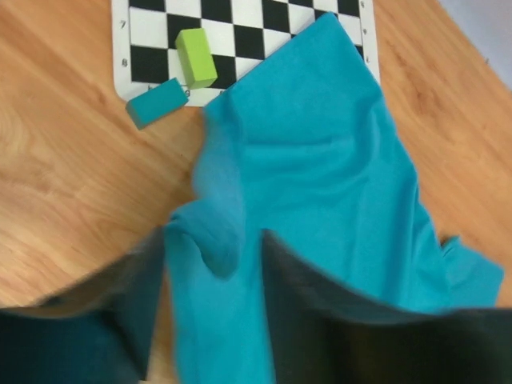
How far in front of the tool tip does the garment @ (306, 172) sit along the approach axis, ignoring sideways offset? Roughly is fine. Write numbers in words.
Seven inches.
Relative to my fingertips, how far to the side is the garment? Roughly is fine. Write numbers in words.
Right: four inches.
